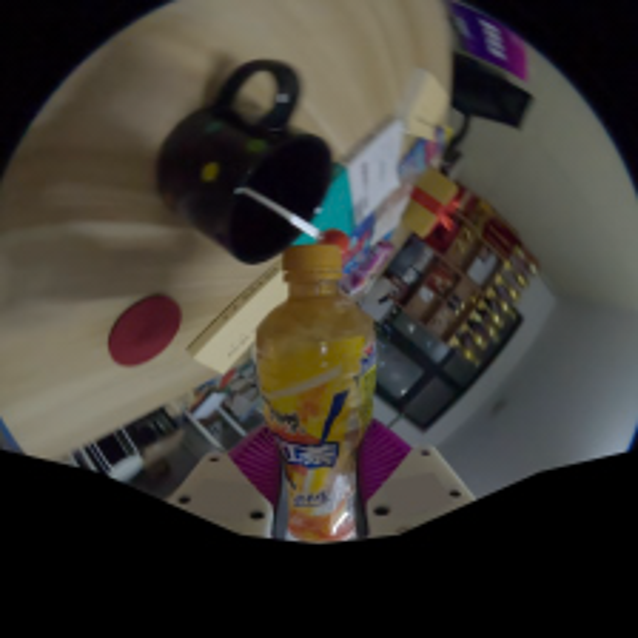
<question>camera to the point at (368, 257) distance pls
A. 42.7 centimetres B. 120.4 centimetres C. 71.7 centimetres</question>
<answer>C.</answer>
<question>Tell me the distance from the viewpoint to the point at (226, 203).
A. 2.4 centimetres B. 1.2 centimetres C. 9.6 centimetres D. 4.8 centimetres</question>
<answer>C.</answer>
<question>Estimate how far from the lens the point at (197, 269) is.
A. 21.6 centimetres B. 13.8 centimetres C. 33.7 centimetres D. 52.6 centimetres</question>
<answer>A.</answer>
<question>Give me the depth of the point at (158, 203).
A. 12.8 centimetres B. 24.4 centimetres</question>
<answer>A.</answer>
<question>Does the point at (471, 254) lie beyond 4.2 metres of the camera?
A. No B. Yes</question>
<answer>A.</answer>
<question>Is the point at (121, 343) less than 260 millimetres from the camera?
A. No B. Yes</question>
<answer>B.</answer>
